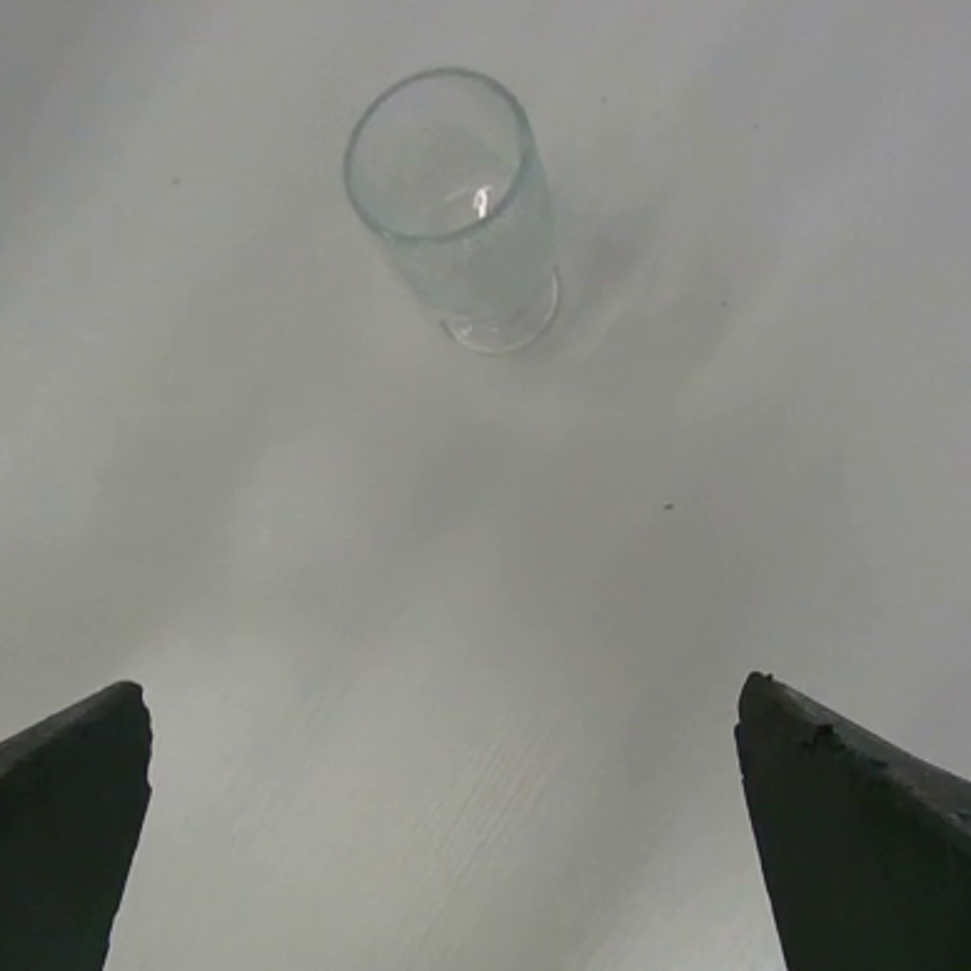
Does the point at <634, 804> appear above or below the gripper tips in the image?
The point at <634, 804> appears below the gripper tips in the image.
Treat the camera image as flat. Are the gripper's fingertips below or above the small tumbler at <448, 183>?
The gripper's fingertips appear below the small tumbler at <448, 183> in the camera image.
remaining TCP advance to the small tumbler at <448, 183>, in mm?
It's 284 mm.
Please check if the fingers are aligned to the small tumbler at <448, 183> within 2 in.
no
